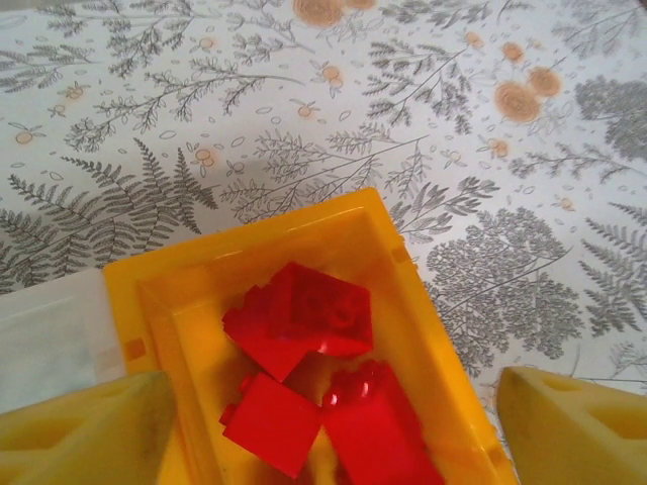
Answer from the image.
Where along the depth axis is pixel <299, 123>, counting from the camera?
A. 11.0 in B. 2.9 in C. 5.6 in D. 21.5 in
A
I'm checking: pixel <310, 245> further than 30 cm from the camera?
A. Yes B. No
B
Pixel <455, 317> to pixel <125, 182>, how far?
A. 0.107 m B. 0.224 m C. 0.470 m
B
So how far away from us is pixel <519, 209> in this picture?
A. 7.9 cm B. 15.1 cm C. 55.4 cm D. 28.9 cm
D
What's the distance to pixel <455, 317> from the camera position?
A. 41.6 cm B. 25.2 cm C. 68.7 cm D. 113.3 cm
B
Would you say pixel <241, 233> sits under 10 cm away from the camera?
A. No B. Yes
A
